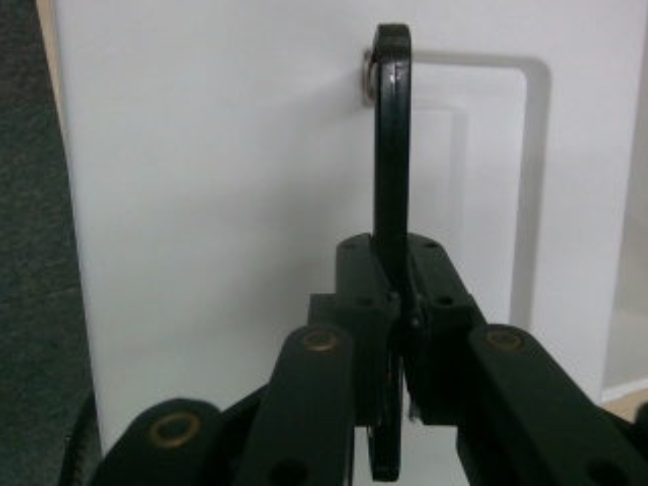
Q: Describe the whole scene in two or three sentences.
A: A black two-fingered gripper reaches up from the bottom of the view, with a narrow black object between its fingers. Behind it is a large white panel with a molded, recessed outline on its right side. A dark grey-green textured surface runs along the left edge.
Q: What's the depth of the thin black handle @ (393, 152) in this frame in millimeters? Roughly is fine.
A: around 93 mm
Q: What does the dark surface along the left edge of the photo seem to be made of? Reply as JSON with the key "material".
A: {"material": "carpet or a similar fabric"}
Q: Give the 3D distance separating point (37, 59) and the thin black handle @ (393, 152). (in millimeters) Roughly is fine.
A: around 996 mm
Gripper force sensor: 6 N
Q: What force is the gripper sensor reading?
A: The gripper force sensor reads 6 N.
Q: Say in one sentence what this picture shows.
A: A black robot gripper is holding a slim black bar-shaped object in front of a smooth white panel with a recessed outline.
